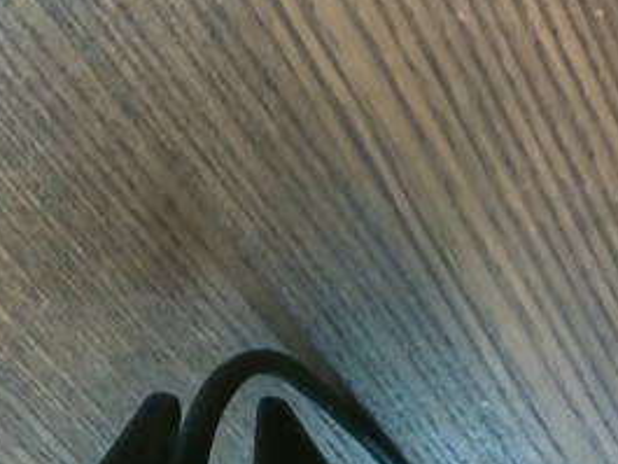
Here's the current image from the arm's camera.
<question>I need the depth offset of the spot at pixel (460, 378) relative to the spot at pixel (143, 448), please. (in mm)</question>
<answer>52 millimetres</answer>
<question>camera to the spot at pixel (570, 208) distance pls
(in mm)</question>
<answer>123 millimetres</answer>
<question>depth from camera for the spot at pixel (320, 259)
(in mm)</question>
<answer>115 millimetres</answer>
